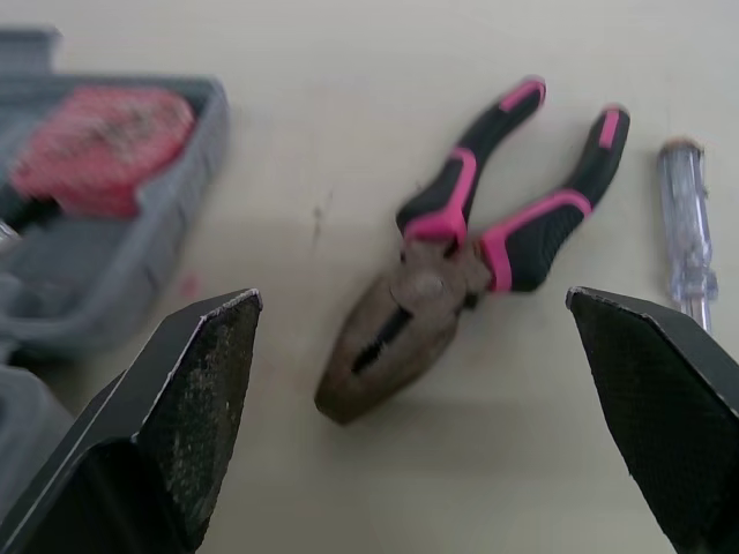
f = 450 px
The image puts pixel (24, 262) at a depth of 5.5 inches.
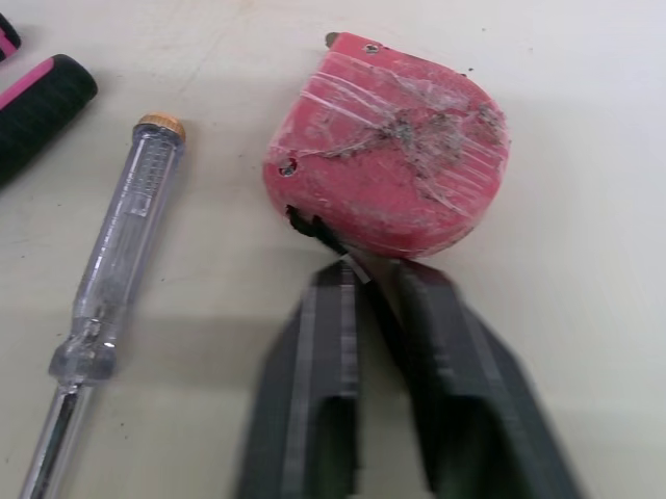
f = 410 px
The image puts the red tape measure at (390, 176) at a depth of 3.7 inches.
